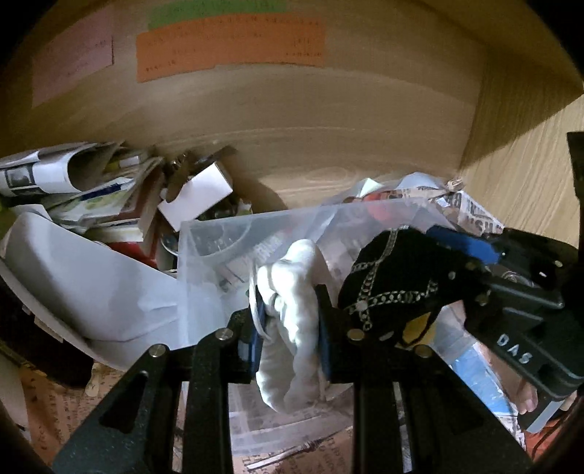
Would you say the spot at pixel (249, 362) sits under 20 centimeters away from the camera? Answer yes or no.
Yes
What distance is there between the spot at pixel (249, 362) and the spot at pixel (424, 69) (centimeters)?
37.9 centimeters
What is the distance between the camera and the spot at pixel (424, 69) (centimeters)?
21.1 centimeters
